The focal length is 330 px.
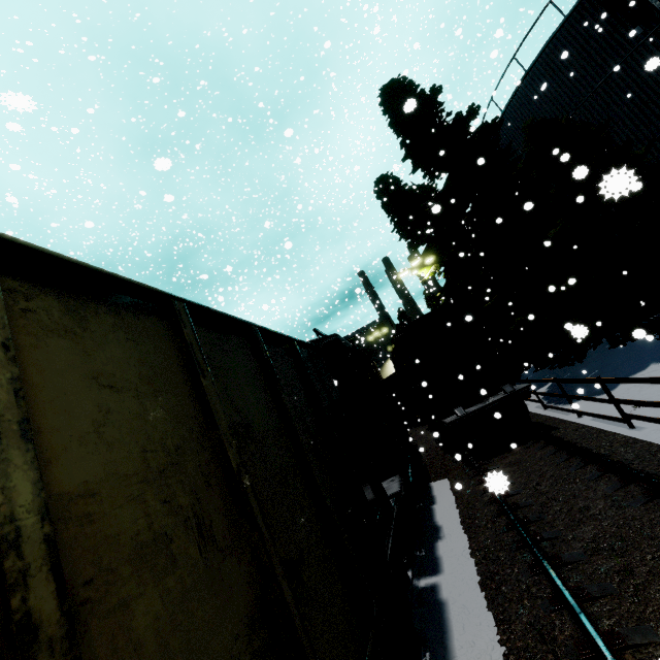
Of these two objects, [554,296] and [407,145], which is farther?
[407,145]

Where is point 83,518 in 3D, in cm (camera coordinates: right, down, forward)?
(-89, 68, 119)

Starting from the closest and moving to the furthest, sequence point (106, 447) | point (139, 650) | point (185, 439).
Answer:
point (139, 650), point (106, 447), point (185, 439)

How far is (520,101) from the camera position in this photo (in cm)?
1605

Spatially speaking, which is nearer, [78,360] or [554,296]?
[78,360]

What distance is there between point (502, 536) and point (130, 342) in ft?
22.4

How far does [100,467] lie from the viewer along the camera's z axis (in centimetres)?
133

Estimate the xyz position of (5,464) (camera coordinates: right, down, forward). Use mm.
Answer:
(-978, 406, 995)

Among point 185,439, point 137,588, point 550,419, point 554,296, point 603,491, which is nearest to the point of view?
point 137,588

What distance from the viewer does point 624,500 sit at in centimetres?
527

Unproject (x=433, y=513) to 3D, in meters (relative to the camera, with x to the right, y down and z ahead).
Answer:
(2.60, 4.60, 8.29)

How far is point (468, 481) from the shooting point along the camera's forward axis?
9.27 m

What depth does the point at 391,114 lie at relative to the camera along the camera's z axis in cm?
1686

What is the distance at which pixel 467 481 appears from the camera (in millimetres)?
9320

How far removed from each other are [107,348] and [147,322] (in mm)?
406

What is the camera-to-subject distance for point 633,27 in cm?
1187

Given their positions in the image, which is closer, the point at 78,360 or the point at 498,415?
the point at 78,360

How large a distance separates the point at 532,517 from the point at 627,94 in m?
15.9

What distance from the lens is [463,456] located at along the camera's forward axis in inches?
448

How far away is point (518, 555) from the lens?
5.17 m

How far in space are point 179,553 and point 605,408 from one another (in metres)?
12.4

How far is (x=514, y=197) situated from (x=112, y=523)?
626 inches

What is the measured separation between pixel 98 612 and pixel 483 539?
6.92 meters
